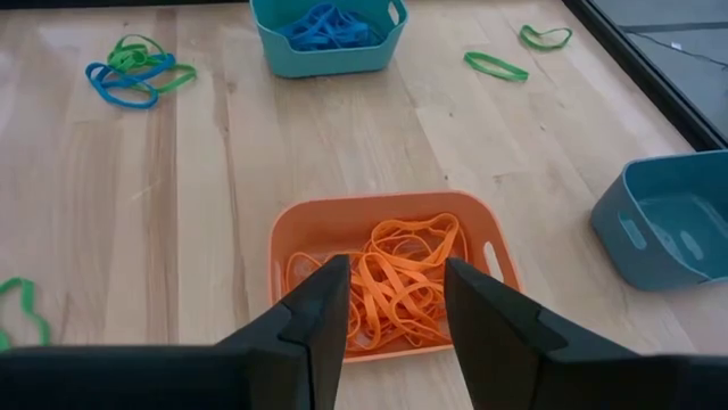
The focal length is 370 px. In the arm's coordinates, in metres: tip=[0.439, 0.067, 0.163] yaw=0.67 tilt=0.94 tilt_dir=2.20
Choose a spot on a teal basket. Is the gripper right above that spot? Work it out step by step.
Teal basket: pixel (291, 63)
Spot straight below the gripper: (372, 360)
Gap right in the image ~ -0.078 m
Gap up in the image ~ 0.278 m
Image right, in the arm's axes = (cos(yaw), sin(yaw)) = (cos(0.67), sin(0.67)) = (0.784, 0.621)
Image up, in the arm's axes = (-sin(yaw), cos(yaw)) = (-0.621, 0.784)
Move = gap right * image right + gap up * image up = -0.078 * (0.784, 0.621) + 0.278 * (-0.621, 0.784) = (-0.234, 0.170) m
Target = tip + move = (0.439, 0.067) + (-0.234, 0.170) = (0.205, 0.237) m
Distance to move = sqrt((-0.234)**2 + 0.170**2) = 0.289 m
Lined up (within 0.02 m)? 0.289 >= 0.02, so no
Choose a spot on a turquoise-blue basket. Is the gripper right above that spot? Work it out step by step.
Turquoise-blue basket: pixel (661, 210)
Spot straight below the gripper: (372, 360)
Gap right in the image ~ 0.280 m
Gap up in the image ~ 0.144 m
Image right, in the arm's axes = (cos(yaw), sin(yaw)) = (cos(0.67), sin(0.67)) = (0.784, 0.621)
Image up, in the arm's axes = (-sin(yaw), cos(yaw)) = (-0.621, 0.784)
Move = gap right * image right + gap up * image up = 0.280 * (0.784, 0.621) + 0.144 * (-0.621, 0.784) = (0.130, 0.287) m
Target = tip + move = (0.439, 0.067) + (0.130, 0.287) = (0.569, 0.354) m
Distance to move = sqrt(0.130**2 + 0.287**2) = 0.315 m
Lined up (within 0.02 m)? 0.315 >= 0.02, so no
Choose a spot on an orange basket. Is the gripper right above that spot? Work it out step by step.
Orange basket: pixel (324, 227)
Spot straight below the gripper: (372, 360)
Gap right in the image ~ -0.034 m
Gap up in the image ~ 0.089 m
Image right, in the arm's axes = (cos(yaw), sin(yaw)) = (cos(0.67), sin(0.67)) = (0.784, 0.621)
Image up, in the arm's axes = (-sin(yaw), cos(yaw)) = (-0.621, 0.784)
Move = gap right * image right + gap up * image up = -0.034 * (0.784, 0.621) + 0.089 * (-0.621, 0.784) = (-0.082, 0.049) m
Target = tip + move = (0.439, 0.067) + (-0.082, 0.049) = (0.357, 0.116) m
Distance to move = sqrt((-0.082)**2 + 0.049**2) = 0.096 m
Lined up (within 0.02 m)? 0.096 >= 0.02, so no
